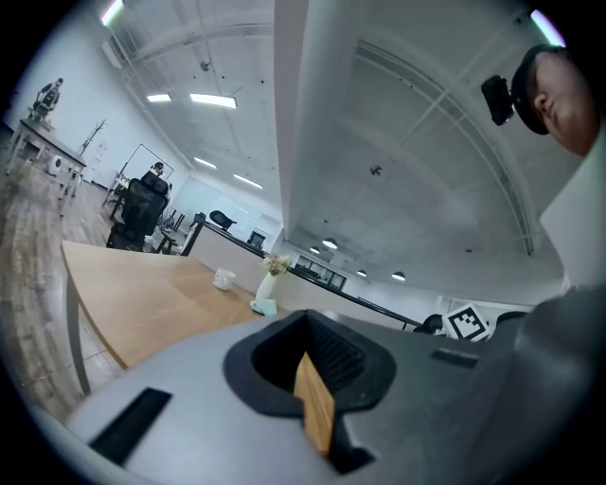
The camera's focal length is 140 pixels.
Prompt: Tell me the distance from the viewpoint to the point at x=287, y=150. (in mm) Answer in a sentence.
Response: The point at x=287, y=150 appears at a camera distance of 1487 mm.

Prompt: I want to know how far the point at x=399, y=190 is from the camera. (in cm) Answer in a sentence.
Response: From the viewpoint of this photo, the point at x=399, y=190 is 279.8 cm away.

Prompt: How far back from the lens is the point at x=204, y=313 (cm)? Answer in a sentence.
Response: In camera coordinates, the point at x=204, y=313 has a depth of 39.2 cm.

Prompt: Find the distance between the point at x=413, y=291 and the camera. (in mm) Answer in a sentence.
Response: In camera coordinates, the point at x=413, y=291 has a depth of 4722 mm.

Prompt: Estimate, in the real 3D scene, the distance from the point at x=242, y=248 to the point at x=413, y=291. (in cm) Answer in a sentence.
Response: Going straight from the point at x=242, y=248 to the point at x=413, y=291 covers 647.4 cm.

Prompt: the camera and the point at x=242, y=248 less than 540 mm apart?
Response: no

